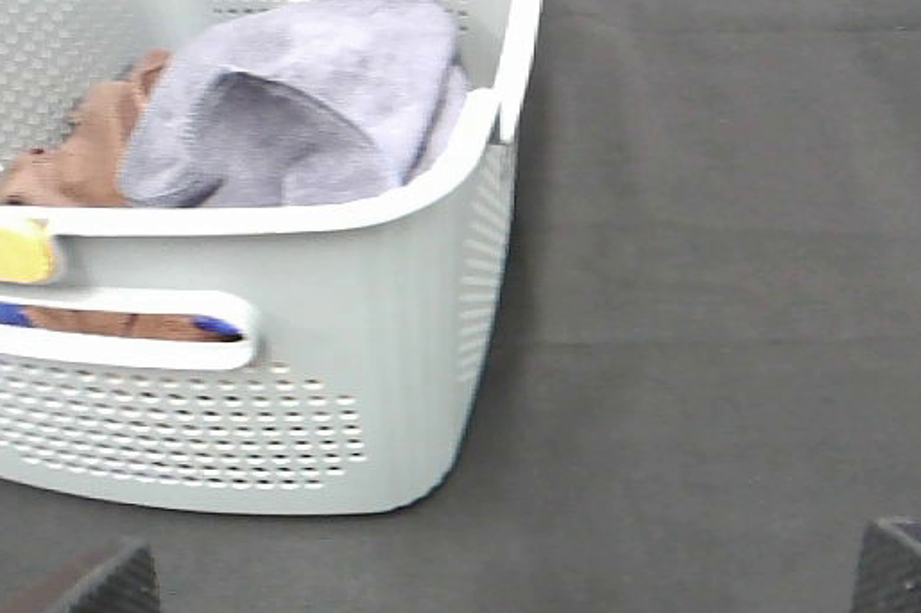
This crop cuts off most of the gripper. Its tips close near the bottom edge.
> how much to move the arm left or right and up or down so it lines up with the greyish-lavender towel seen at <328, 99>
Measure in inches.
Left by 3.4 inches, up by 1.4 inches
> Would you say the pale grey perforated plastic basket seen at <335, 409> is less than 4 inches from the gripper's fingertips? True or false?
False
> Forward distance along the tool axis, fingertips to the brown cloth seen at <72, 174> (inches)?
14.1 inches
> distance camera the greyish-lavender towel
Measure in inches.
18.5 inches
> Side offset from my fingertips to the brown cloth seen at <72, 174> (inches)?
Left by 8.4 inches
